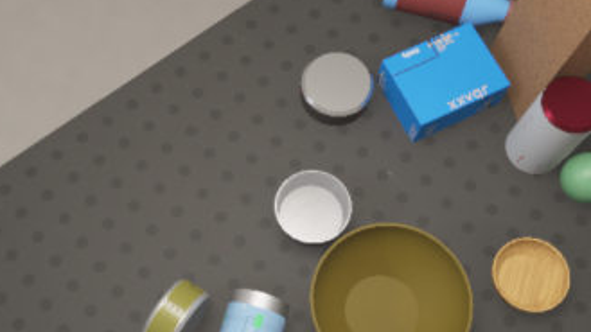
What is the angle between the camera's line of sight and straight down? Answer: approx. 22°
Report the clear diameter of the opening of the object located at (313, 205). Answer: approx. 8 centimeters
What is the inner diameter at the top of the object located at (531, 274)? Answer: approx. 8 centimeters
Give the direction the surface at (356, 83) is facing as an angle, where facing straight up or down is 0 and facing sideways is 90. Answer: approx. 0°
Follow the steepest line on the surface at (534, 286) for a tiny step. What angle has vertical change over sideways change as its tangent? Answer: approx. 0°
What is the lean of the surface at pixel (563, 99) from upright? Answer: approx. 90°
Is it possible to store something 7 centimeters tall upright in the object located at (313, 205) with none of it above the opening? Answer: no
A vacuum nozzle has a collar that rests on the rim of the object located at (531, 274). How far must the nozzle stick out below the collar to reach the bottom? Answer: approx. 2 centimeters
